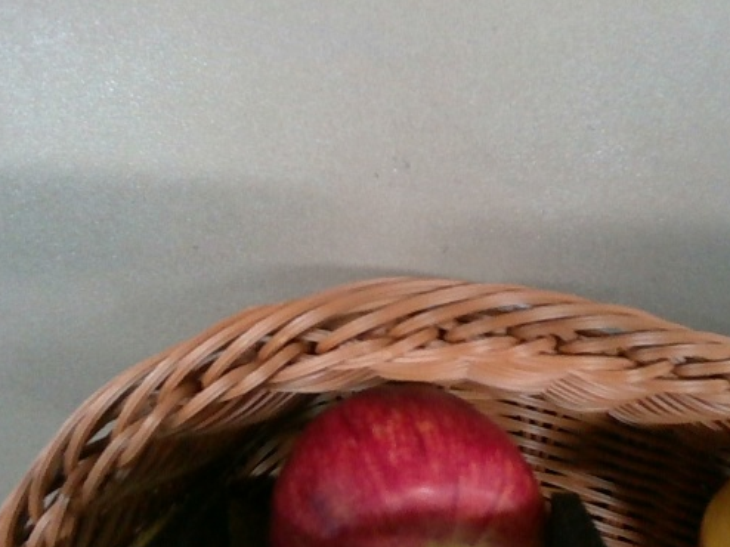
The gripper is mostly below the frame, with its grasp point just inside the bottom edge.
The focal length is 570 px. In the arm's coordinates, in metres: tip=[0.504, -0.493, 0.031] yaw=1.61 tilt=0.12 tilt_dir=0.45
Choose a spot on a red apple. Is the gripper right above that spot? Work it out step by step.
Red apple: at (407, 528)
Spot straight below the gripper: (388, 527)
Offset right in the picture ≈ 0.005 m
Offset up in the picture ≈ 0.023 m
Picture right, in the arm's axes = (cos(yaw), sin(yaw)) = (cos(1.61), sin(1.61)) = (-0.039, 0.999)
Picture up, in the arm's axes = (-sin(yaw), cos(yaw)) = (-0.999, -0.039)
Move = offset right · picture right + offset up · picture up = 0.005 · (-0.039, 0.999) + 0.023 · (-0.999, -0.039) = (-0.023, 0.004) m
Target = tip + move = (0.504, -0.493) + (-0.023, 0.004) = (0.481, -0.489) m
Length of the move = √((-0.023)² + 0.004²) = 0.023 m
Lined up (within 0.02 m)? 0.023 ≥ 0.02, so no
